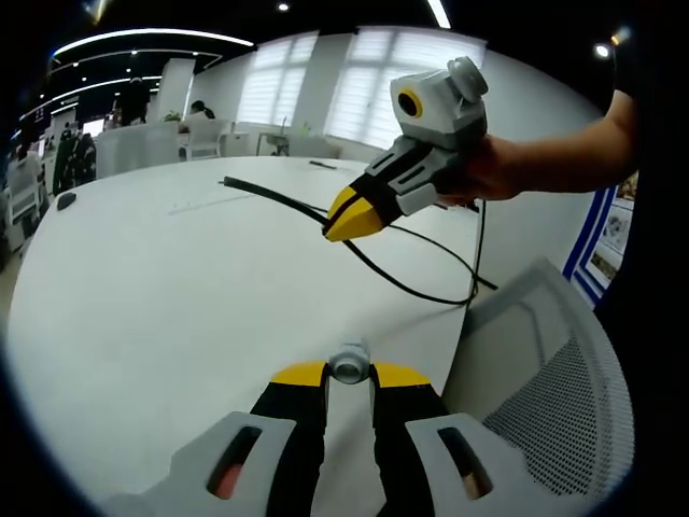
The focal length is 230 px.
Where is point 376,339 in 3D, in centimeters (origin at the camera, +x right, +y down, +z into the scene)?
(3.4, 9.4, 26.5)

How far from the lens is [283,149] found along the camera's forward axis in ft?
9.758

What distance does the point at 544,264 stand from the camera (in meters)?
0.256

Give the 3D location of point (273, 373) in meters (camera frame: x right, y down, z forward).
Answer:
(-0.071, 0.106, 0.192)

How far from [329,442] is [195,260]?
11.91 inches

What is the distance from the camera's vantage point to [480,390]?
0.212 m

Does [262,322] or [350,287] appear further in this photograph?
[350,287]

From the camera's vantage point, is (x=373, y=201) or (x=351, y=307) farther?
(x=351, y=307)

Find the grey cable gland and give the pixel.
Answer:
(350, 361)

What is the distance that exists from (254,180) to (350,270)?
21.91 inches

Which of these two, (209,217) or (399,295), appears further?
(209,217)

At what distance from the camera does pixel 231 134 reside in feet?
9.173

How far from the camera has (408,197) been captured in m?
0.170

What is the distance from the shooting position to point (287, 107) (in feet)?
10.092

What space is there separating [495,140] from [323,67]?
375.6 centimetres

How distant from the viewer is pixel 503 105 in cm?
157.6

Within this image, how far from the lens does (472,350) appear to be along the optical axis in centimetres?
30.3

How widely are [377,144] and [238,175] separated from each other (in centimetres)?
231.7
